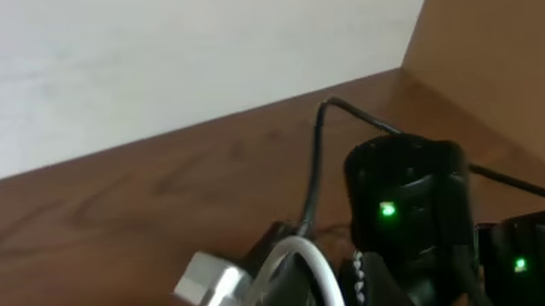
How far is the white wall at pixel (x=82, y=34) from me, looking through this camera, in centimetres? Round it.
59
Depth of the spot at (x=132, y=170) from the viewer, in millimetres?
695
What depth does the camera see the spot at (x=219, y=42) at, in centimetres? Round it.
73
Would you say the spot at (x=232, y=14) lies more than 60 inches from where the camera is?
nope
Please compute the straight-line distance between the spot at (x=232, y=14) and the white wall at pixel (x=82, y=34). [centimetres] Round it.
21
